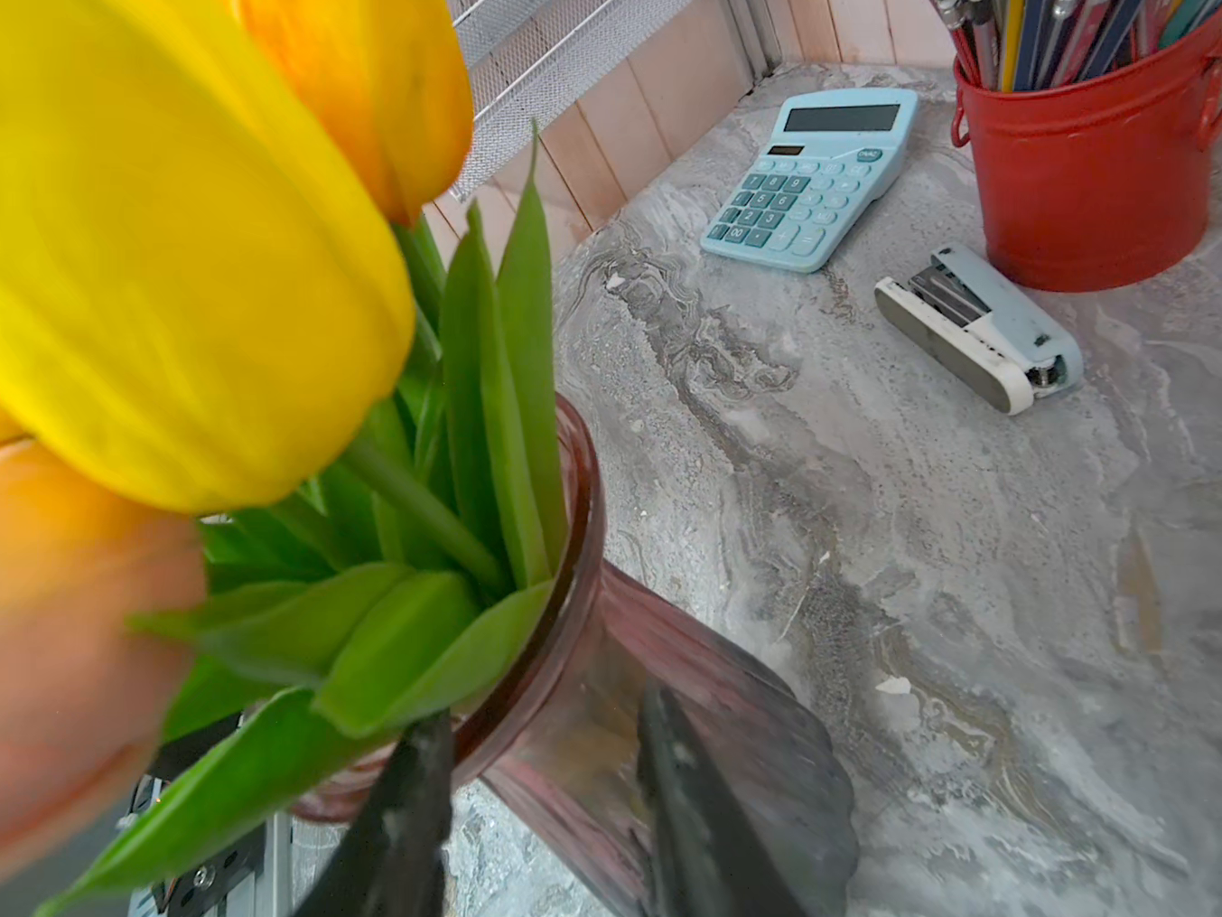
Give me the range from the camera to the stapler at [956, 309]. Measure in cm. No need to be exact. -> roughly 33 centimetres
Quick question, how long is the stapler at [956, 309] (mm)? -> roughly 93 millimetres
